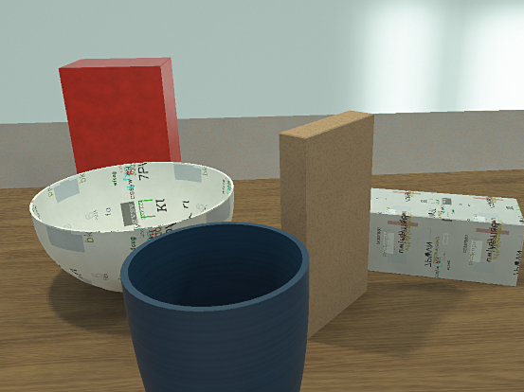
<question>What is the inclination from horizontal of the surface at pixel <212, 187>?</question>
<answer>83 degrees.</answer>
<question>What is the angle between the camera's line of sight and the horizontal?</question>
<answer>21 degrees.</answer>
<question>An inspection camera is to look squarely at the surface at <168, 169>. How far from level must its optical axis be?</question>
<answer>1 degree.</answer>
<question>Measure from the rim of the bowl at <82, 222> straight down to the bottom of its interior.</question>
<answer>86mm.</answer>
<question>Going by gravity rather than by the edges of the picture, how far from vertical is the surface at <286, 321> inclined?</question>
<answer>1 degree.</answer>
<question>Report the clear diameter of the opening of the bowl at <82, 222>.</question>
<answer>174mm.</answer>
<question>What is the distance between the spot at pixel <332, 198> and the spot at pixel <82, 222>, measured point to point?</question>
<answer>280mm.</answer>
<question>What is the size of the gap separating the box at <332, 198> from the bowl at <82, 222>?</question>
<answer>76mm.</answer>
